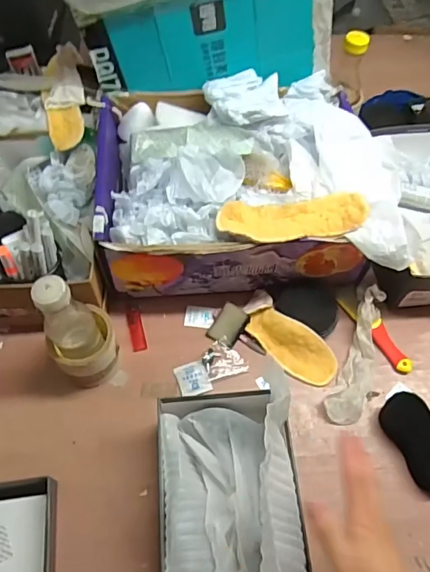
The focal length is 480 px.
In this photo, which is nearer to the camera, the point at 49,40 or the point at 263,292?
the point at 263,292

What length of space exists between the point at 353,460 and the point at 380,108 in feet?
2.550

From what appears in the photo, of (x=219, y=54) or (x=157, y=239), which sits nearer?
(x=157, y=239)

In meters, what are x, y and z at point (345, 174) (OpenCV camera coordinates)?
(0.179, -0.153, 0.662)

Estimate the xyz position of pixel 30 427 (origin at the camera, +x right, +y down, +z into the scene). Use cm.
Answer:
(-25.2, 19.3, 65.3)

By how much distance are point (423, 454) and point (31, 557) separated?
507 mm

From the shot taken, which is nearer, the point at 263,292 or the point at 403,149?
the point at 263,292

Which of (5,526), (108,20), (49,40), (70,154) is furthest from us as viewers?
(49,40)

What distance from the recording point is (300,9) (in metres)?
0.712

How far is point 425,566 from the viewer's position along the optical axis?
563mm

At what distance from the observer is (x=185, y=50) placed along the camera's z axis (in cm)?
74.7

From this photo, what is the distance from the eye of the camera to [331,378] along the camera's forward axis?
0.685m

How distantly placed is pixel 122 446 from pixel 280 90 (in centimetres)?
60.1

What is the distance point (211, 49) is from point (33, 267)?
0.427 metres

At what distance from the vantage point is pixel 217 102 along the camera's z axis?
0.726m

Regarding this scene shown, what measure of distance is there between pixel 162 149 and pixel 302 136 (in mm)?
214

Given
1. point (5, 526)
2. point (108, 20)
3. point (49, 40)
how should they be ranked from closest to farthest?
point (5, 526)
point (108, 20)
point (49, 40)

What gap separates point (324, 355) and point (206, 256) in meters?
0.224

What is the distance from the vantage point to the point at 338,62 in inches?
33.72

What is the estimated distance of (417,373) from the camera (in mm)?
701

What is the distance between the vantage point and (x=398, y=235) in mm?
631

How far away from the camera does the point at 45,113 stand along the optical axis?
796 mm

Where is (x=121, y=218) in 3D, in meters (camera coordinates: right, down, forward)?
(-0.131, -0.093, 0.677)
